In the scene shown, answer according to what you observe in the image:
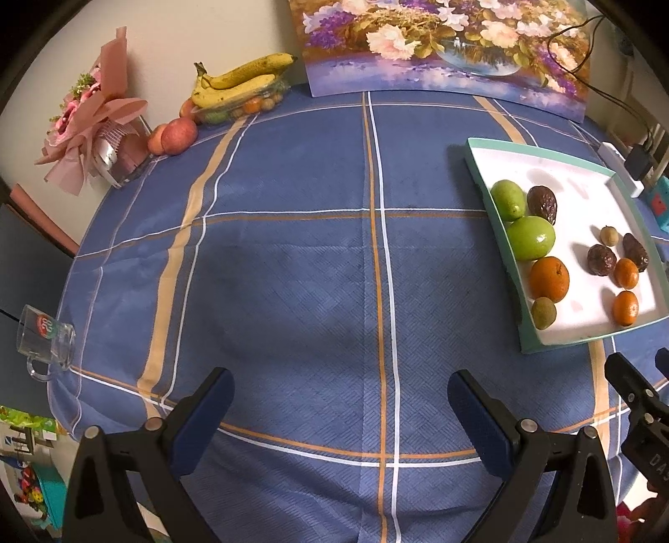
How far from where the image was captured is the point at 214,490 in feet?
0.494

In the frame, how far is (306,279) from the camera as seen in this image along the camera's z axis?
0.216 m

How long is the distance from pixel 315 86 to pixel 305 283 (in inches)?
14.84

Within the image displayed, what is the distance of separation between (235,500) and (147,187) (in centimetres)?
49.6

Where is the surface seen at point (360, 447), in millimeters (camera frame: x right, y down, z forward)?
(16, 108, 157)

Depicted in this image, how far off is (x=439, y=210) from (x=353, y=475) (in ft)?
0.784

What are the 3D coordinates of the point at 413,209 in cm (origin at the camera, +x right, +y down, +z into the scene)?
(7.2, -8.0, 22.9)

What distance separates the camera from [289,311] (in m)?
0.207

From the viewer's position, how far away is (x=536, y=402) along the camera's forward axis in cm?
14.4

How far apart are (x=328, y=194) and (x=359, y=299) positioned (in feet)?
0.396

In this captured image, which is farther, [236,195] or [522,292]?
[236,195]

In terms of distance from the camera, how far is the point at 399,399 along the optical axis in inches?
6.58

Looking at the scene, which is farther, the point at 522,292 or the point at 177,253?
the point at 177,253

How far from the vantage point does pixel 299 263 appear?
0.735 ft

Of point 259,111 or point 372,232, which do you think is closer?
point 372,232

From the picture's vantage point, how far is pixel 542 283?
0.157 meters

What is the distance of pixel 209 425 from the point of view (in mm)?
77
